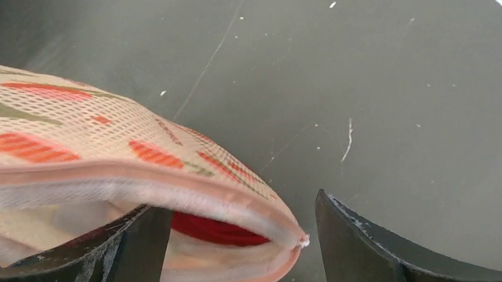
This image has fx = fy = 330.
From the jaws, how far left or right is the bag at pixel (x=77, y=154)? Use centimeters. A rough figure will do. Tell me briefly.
5 cm left, roughly.
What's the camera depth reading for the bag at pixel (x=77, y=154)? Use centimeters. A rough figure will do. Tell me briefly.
Estimated at 10 cm.
